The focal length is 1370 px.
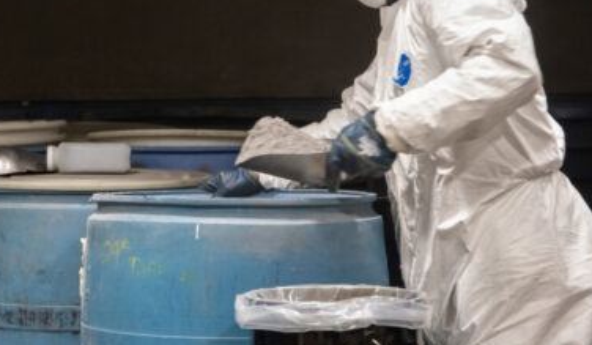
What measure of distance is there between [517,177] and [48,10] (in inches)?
110

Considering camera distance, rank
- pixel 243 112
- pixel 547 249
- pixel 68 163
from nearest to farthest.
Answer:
pixel 547 249, pixel 68 163, pixel 243 112

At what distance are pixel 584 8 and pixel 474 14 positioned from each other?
9.86ft

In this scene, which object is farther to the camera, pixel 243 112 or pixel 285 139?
pixel 243 112

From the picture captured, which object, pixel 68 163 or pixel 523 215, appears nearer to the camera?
pixel 523 215

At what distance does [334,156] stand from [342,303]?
0.32 meters

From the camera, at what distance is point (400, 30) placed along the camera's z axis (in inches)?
126

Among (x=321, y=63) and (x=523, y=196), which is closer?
(x=523, y=196)

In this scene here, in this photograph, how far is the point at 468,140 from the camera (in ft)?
9.76

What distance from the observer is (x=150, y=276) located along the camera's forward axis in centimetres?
295

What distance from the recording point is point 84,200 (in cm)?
343

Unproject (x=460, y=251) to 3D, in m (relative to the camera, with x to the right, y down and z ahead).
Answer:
(0.36, 0.17, 3.04)

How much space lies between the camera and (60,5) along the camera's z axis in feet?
17.4

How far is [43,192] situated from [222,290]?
72 centimetres

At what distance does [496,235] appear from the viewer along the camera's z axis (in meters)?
2.99

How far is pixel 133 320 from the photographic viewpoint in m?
2.97

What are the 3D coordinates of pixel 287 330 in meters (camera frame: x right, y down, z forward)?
(-0.02, 0.31, 2.69)

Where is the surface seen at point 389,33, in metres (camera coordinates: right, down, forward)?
(0.23, -0.35, 3.45)

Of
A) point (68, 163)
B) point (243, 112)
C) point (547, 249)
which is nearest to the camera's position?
point (547, 249)

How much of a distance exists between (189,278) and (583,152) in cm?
307

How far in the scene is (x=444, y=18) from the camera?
292 centimetres

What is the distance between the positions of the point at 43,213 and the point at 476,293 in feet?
3.63

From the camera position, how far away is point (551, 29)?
572 centimetres
